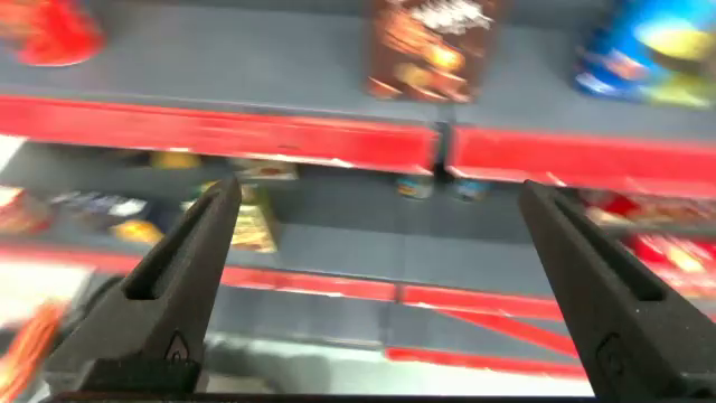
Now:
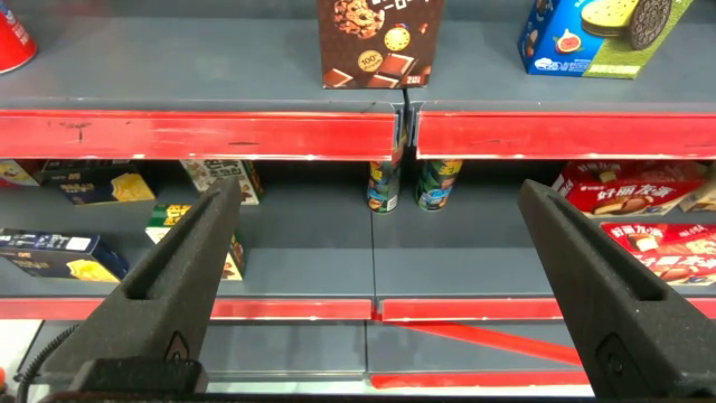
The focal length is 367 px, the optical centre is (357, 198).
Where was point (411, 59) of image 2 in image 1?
[461, 80]
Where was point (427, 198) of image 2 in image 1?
[462, 190]
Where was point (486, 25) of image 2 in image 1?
[544, 34]
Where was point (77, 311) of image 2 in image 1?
[125, 265]
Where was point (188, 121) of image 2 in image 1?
[238, 124]
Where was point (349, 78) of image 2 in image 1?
[398, 93]
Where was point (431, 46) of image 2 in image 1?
[483, 68]
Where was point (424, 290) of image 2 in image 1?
[448, 282]
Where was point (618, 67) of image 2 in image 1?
[682, 98]
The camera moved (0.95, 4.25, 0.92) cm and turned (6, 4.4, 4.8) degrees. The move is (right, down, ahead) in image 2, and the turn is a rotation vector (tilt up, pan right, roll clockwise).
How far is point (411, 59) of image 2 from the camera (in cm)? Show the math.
Same point in image 1: (461, 80)
Lens distortion: small
With the camera's turn undone = (461, 80) rotated by (-6, -4.4, -4.8) degrees = (421, 116)
Shift in y = 116 − 59 = 57 px
Pixels from centre = 116 − 198 = -82 px
Depth = (focal length × move down − pixels from centre × move ahead) / shift = (367 × 4.25 − (-82) × 0.92) / 57 = (1559.75 − (-75.44)) / 57 = 1635.19 / 57 = 28.7 cm
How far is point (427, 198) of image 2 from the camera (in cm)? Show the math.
Same point in image 1: (462, 190)
Lens distortion: small
With the camera's turn undone = (462, 190) rotated by (-6, -4.4, -4.8) degrees = (433, 221)
Shift in y = 221 − 198 = 23 px
Pixels from centre = 221 − 198 = 23 px
Depth = (focal length × move down − pixels from centre × move ahead) / shift = (367 × 4.25 − 23 × 0.92) / 23 = (1559.75 − 21.16) / 23 = 1538.59 / 23 = 66.9 cm
